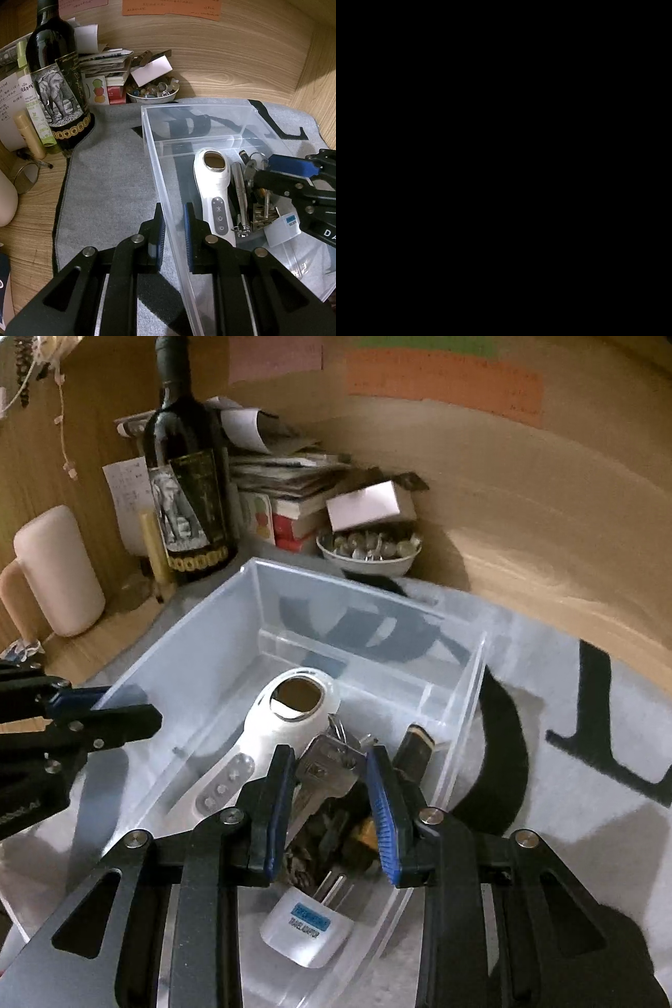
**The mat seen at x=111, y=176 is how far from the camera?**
about 0.205 meters

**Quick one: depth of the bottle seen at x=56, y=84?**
about 0.137 meters

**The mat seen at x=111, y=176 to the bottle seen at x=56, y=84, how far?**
about 0.140 meters

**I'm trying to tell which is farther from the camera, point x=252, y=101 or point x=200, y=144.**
point x=252, y=101

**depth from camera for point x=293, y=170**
about 0.129 meters

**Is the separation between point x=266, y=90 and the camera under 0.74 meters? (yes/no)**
yes

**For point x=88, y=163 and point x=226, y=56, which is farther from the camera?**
point x=226, y=56

